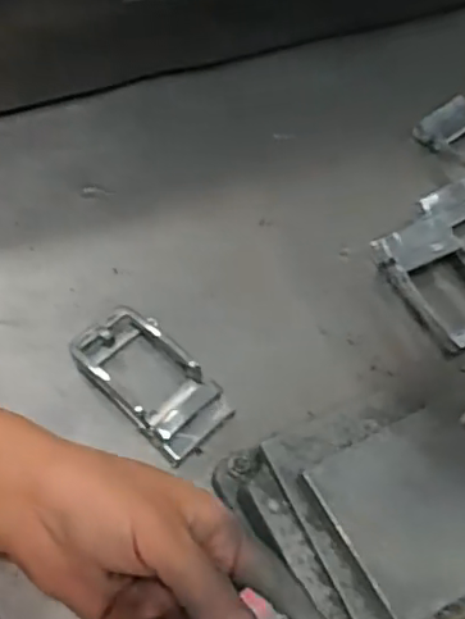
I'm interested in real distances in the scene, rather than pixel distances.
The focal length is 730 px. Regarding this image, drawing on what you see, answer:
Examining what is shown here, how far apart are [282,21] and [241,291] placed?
0.563 feet

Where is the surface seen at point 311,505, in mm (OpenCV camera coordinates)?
(32, 81, 298)

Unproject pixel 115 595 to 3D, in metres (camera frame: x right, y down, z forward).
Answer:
(-0.046, 0.112, 0.274)

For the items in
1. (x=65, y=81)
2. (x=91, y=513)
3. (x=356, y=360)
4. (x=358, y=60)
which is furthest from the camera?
(x=358, y=60)

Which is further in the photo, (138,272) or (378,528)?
(138,272)

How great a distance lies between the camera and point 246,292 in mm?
395

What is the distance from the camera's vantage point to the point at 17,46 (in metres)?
0.402

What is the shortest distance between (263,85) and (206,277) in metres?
0.141

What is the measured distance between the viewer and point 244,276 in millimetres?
400

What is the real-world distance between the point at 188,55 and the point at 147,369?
20.0 centimetres

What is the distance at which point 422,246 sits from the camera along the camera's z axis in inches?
15.63

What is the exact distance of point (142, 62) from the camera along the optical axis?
443 mm

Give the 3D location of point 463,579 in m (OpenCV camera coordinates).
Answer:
(0.088, 0.104, 0.280)

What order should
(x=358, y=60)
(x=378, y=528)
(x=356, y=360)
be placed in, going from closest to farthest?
(x=378, y=528), (x=356, y=360), (x=358, y=60)

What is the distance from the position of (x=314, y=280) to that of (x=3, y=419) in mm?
188

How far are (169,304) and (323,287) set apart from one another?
84mm

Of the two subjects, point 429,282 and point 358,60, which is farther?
point 358,60

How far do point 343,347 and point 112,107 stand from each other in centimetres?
19.9

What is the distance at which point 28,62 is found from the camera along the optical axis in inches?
16.22

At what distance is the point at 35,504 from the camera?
0.261 m

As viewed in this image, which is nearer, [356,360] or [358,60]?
[356,360]

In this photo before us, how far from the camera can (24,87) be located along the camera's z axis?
1.380 feet

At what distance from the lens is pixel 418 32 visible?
1.662 ft
